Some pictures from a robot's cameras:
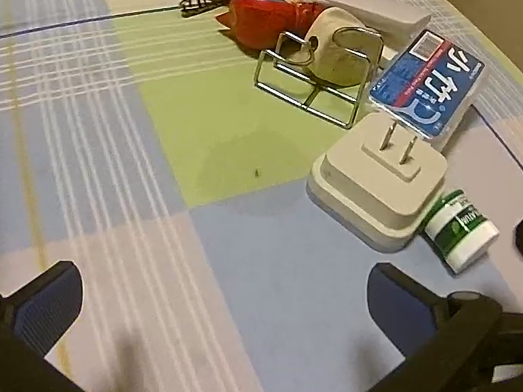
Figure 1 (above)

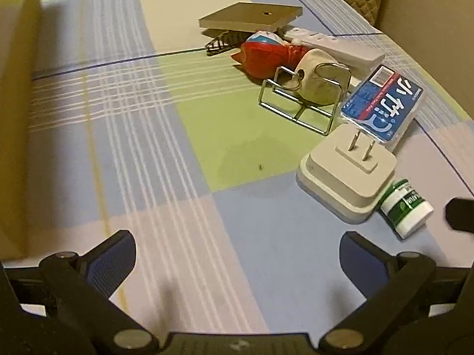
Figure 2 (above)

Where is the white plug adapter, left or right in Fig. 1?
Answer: right
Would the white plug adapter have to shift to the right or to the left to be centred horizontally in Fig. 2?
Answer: left
